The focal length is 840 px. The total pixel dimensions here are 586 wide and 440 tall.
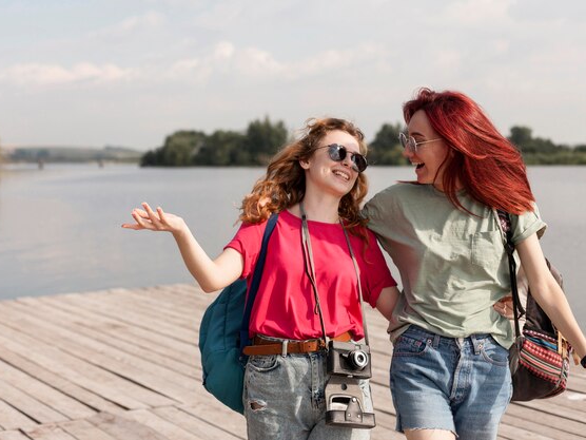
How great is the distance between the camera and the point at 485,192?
232 cm

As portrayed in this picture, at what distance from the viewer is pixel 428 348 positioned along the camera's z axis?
2.29m

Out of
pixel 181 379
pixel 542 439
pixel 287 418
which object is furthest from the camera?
pixel 181 379

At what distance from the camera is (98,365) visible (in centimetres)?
542

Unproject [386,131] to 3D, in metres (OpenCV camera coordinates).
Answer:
(2.66, -2.53, 23.86)

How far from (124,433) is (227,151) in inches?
2332

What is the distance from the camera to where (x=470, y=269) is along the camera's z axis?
236 centimetres

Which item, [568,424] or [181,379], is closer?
[568,424]

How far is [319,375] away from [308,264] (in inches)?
12.0

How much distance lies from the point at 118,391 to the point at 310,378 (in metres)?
2.78

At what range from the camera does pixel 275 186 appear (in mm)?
2511

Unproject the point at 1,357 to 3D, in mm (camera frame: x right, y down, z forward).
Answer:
(-1992, 937, 5689)

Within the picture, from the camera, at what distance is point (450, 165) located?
2.38 meters

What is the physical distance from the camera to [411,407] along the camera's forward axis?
7.43 ft

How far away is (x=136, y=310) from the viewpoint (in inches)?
290

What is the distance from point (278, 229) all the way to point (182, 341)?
386 cm

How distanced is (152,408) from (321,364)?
2.39 m

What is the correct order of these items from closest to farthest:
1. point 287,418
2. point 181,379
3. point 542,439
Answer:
point 287,418, point 542,439, point 181,379

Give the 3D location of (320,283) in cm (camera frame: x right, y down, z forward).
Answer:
(8, 18, 234)

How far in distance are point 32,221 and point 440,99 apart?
81.7 feet

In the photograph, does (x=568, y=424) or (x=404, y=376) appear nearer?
(x=404, y=376)

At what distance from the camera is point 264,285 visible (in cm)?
234

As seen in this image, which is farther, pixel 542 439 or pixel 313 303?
pixel 542 439
